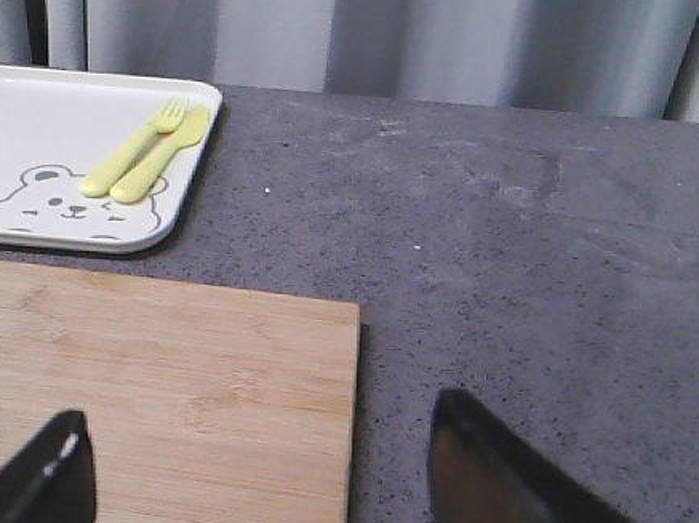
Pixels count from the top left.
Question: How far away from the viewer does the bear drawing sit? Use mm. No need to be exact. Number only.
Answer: 525

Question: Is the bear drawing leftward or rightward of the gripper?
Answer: left

